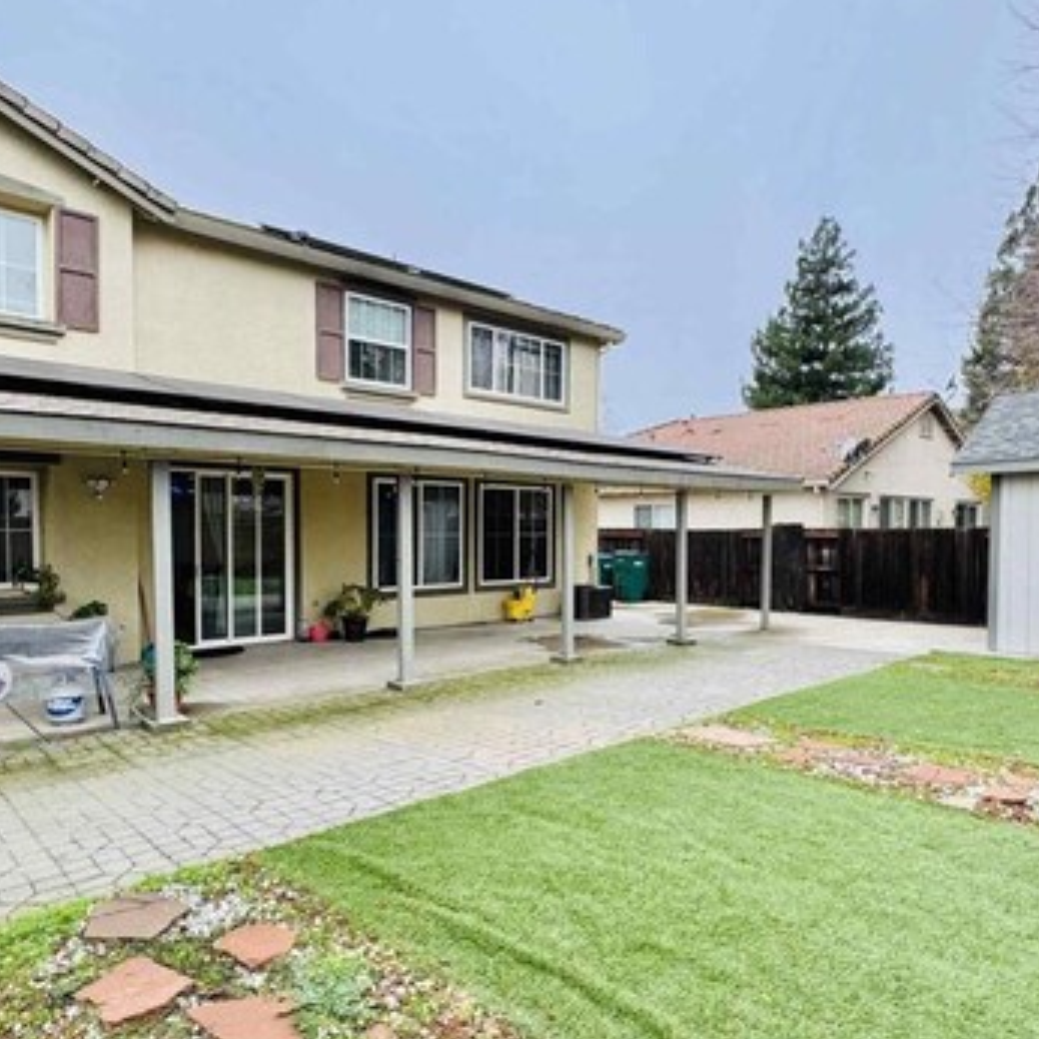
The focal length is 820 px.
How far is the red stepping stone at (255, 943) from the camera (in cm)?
334.6
